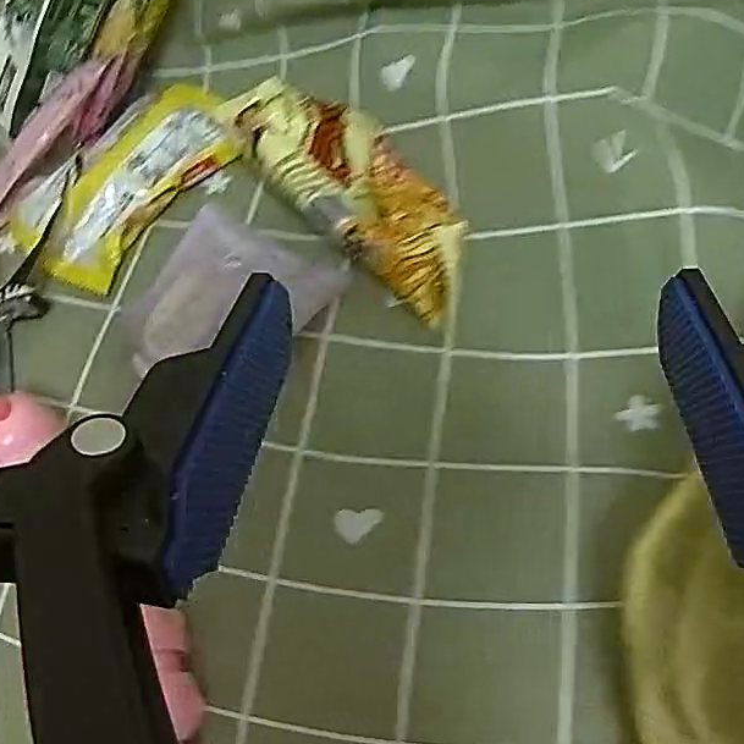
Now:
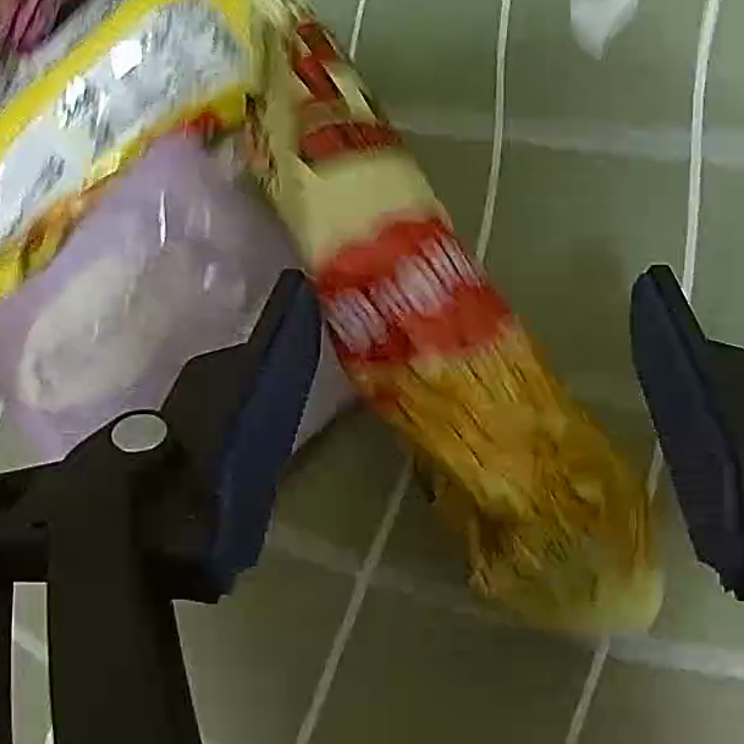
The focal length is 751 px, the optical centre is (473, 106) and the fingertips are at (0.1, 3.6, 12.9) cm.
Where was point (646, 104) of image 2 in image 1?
[419, 110]
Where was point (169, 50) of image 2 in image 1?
[184, 130]
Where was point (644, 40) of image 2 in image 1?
[417, 81]
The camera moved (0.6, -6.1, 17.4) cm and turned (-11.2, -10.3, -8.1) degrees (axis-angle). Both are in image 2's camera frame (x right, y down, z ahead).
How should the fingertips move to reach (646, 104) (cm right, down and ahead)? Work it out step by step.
Match in image 1: (419, 110)
Lens distortion: small
Corrected for the turn = (419, 110) rotated by (11.2, 10.3, 8.1) degrees = (565, -37)
Shift in y = -37 − 104 = -141 px
Pixels from centre = -37 − 106 = -143 px
Depth = (focal length × move down − pixels from centre × move ahead) / shift = (751 × (-6.1) − (-143) × 17.4) / (-141) = (-4581.1 − (-2488.2)) / (-141) = -2092.9 / (-141) = 14.8 cm
Right of the camera = (x − centre x) × depth / focal length = (646 − 473) × 14.8 / 751 = 3.4 cm
Down from the camera = (y − centre y) × depth / focal length = (104 − 106) × 14.8 / 751 = 0.0 cm
Offset = (right, down, depth) − fingertips = (3.4, 0.0, 14.8) − (0.1, 3.6, 12.9) = (3.3, -3.6, 1.9) cm
Between the fingers? no
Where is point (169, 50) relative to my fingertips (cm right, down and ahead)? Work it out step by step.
Match in image 1: (184, 130)
Lens distortion: large, but it mostly cancels out here
Corrected for the turn = (184, 130) rotated by (11.2, 10.3, 8.1) degrees = (337, -46)
Shift in x = 337 − 169 = 168 px
Pixels from centre = 337 − 473 = -136 px
Depth = (focal length × move right − pixels from centre × move ahead) / shift = (751 × 0.6 − (-136) × 17.4) / 168 = (450.6 − (-2366.4)) / 168 = 2817 / 168 = 16.8 cm
Right of the camera ≈ -7.2 cm
Down from the camera ≈ -1.3 cm
Offset = (right, down, depth) − fingertips = (-7.2, -1.3, 16.8) − (0.1, 3.6, 12.9) = (-7.3, -4.9, 3.9) cm
Between the fingers? no
